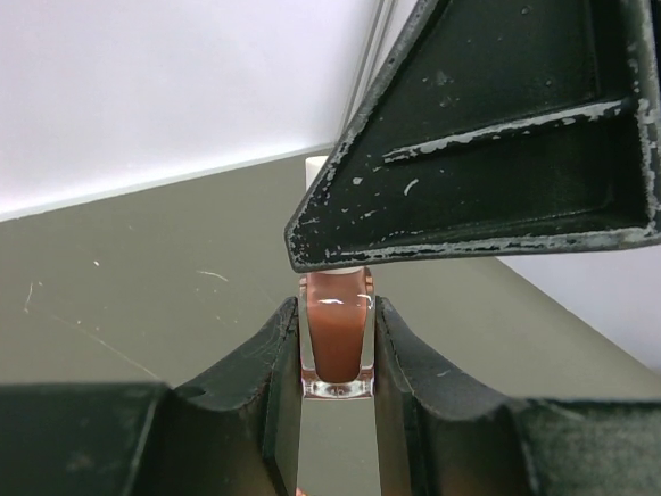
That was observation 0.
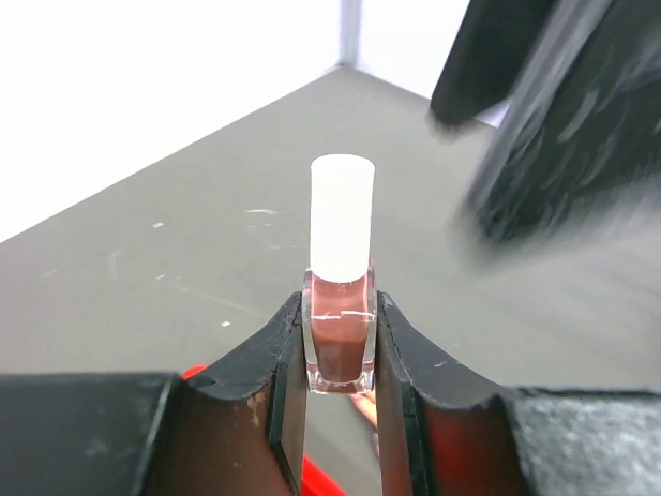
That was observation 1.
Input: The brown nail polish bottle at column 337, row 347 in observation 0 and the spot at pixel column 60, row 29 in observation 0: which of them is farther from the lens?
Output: spot at pixel column 60, row 29 in observation 0
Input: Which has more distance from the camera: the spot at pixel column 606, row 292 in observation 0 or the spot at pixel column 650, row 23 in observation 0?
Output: spot at pixel column 606, row 292 in observation 0
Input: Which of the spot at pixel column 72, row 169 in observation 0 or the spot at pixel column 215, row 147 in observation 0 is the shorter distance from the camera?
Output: spot at pixel column 72, row 169 in observation 0
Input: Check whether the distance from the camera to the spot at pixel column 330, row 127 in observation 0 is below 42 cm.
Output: no
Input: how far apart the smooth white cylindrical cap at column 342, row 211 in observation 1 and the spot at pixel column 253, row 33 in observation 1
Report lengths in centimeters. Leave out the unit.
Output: 71.9
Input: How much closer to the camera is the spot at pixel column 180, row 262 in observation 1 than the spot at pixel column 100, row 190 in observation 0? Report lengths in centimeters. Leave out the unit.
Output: 12.3
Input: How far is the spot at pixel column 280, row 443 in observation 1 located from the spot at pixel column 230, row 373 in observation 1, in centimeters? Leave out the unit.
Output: 1.7
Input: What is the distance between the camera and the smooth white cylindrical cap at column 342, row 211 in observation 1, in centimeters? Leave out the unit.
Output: 10.2
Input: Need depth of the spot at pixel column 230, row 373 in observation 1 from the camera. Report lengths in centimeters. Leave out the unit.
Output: 8.1
